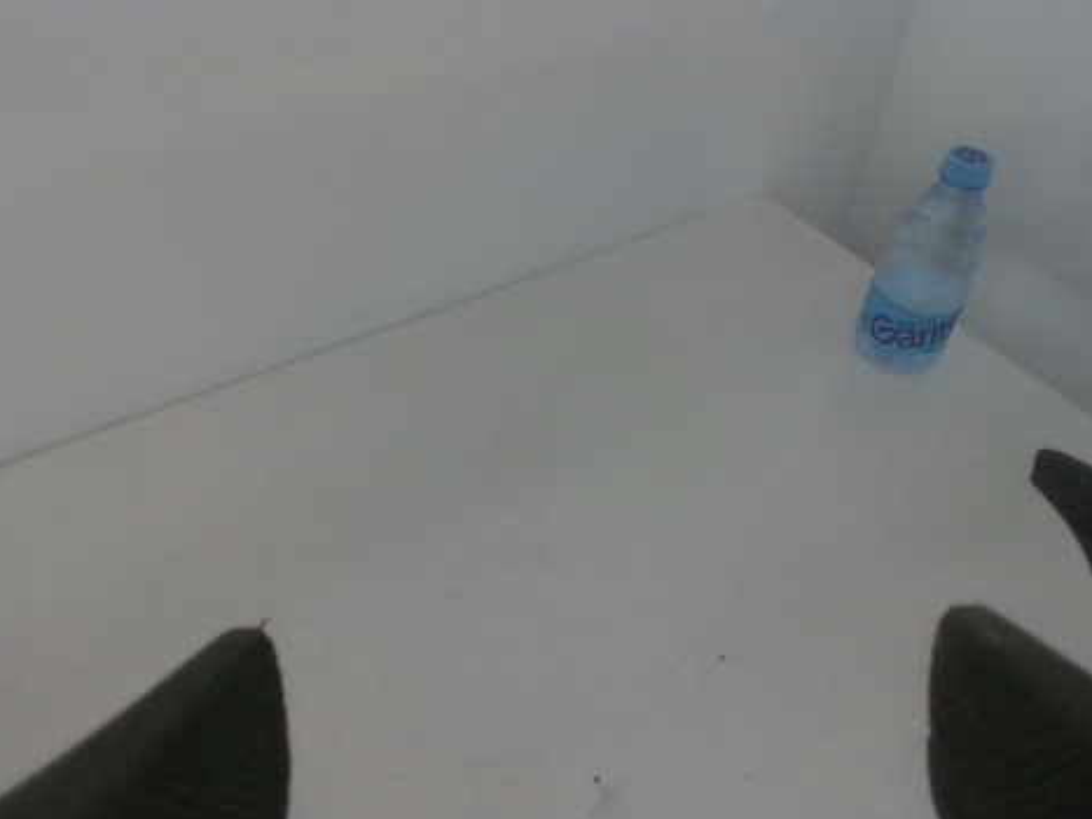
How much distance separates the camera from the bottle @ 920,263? Roughly 70.8 centimetres from the viewpoint.
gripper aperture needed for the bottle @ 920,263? I'd say 6.4 centimetres.
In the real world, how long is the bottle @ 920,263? Around 16.6 centimetres, longest side.
